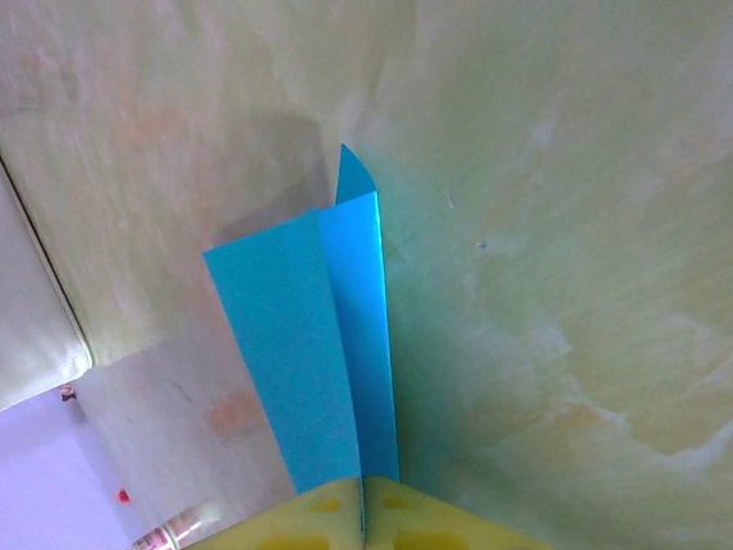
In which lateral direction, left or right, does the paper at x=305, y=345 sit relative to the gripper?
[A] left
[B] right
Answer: A
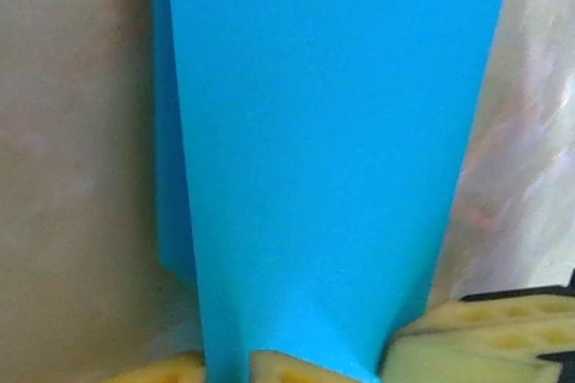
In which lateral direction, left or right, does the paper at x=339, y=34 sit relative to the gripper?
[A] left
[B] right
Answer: B
